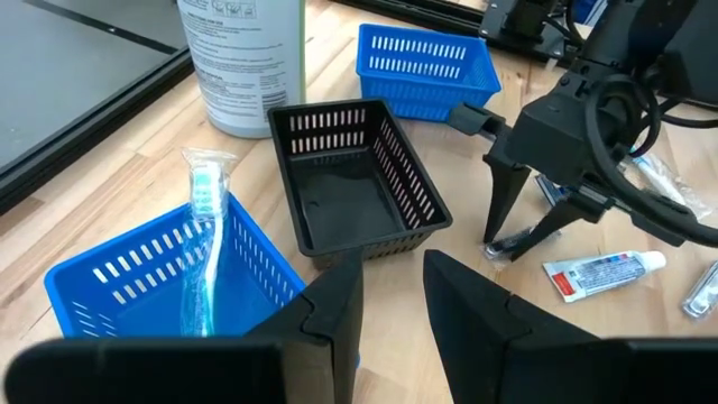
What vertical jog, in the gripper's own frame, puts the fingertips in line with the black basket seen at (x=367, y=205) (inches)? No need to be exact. Shift 2 in down.
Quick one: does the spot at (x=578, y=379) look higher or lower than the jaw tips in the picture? The spot at (x=578, y=379) is lower in the picture.
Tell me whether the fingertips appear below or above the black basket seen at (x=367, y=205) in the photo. The fingertips appear below the black basket seen at (x=367, y=205) in the photo.
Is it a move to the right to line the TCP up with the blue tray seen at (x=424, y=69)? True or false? true
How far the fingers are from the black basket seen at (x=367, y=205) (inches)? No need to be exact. I'd put it at 9 in.
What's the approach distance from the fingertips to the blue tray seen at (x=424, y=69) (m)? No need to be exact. Roughly 0.41 m.
